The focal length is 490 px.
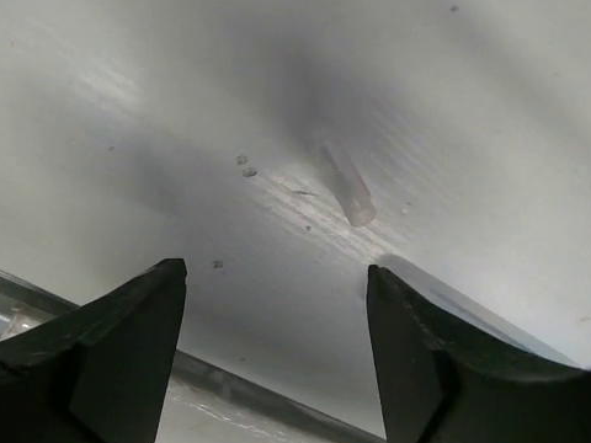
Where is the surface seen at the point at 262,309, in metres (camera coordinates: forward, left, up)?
(0.191, 0.013, -0.035)

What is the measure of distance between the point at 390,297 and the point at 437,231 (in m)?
0.074

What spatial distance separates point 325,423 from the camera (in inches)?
9.17

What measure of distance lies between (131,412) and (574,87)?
0.160m

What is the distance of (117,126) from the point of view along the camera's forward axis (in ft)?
0.479

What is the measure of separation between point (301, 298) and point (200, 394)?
0.211ft

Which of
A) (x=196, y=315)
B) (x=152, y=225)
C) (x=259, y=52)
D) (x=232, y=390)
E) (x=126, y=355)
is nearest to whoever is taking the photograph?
(x=126, y=355)

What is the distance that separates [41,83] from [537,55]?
14.8cm

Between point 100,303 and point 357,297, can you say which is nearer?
point 100,303

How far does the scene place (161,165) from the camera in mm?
154

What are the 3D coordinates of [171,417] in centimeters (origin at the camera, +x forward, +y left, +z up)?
(21.0, 5.4, -8.6)

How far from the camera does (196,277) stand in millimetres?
179

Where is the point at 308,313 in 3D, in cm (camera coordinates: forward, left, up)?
(19.4, -0.5, -3.7)

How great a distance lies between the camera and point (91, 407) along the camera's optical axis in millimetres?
85

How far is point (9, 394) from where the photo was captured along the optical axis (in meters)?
0.060

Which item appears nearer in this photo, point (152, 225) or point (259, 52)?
point (259, 52)

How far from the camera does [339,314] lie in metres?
0.196

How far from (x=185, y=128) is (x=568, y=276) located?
0.163 meters

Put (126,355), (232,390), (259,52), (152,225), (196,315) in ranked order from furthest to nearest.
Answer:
(232,390), (196,315), (152,225), (259,52), (126,355)

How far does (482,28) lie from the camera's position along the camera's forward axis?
0.142 metres

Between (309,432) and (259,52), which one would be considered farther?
(309,432)

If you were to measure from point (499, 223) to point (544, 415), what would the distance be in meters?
0.143

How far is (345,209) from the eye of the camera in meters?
0.170
